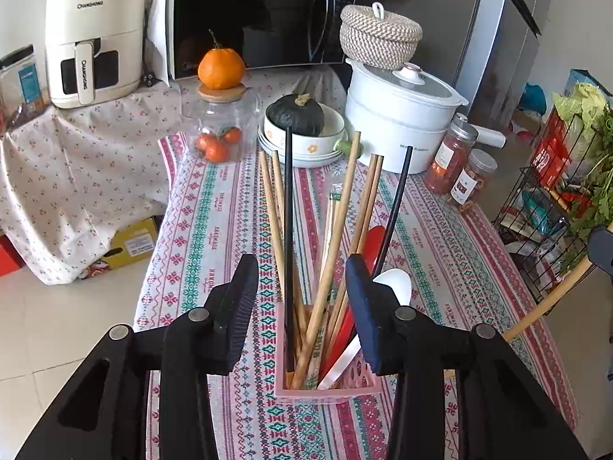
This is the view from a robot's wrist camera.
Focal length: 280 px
I'm trying to figure out if the white pot seen at 387,138 or the pink utensil holder seen at 360,381 is closer to the camera. Which? The pink utensil holder
What would you say the width of the dark squash seen at 297,112 is? Round it. 10 centimeters
